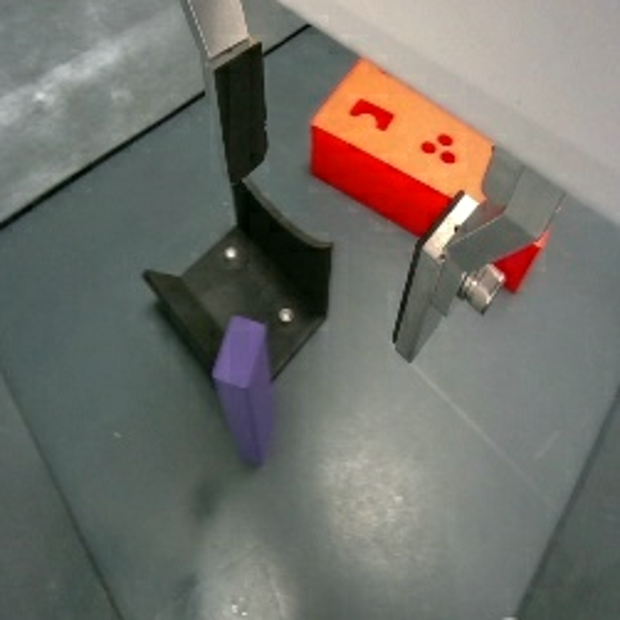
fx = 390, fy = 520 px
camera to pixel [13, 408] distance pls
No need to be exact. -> About 0.29 m.
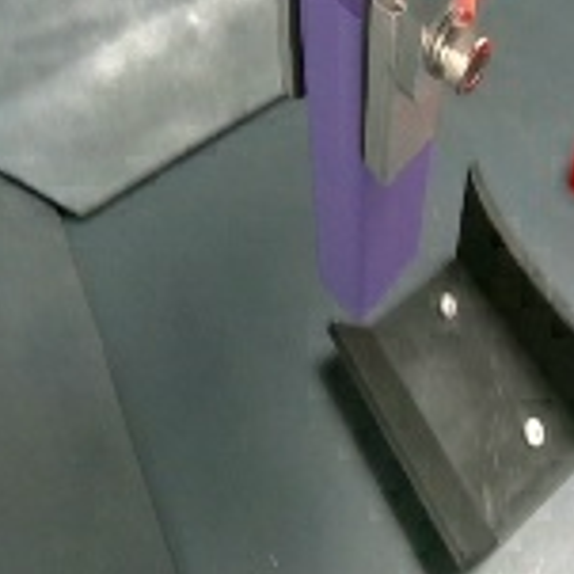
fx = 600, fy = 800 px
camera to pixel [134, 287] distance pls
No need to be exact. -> About 0.42 m.
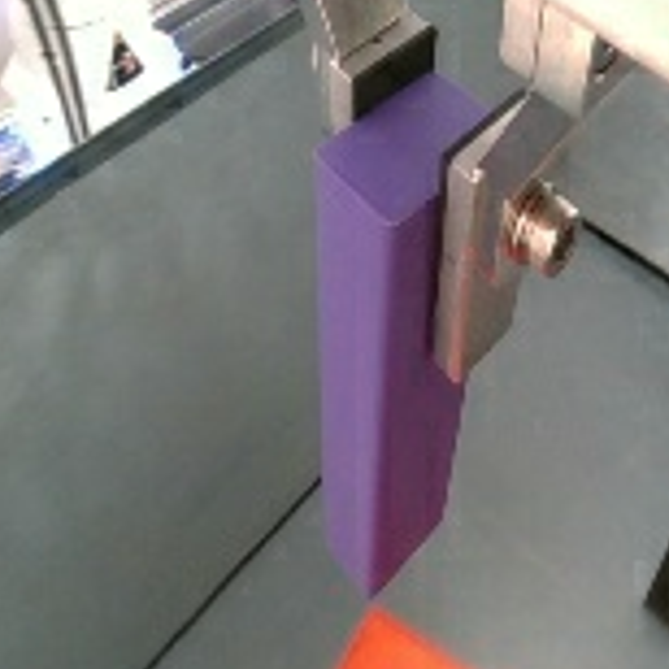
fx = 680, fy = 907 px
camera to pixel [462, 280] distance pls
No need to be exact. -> About 0.12 m.
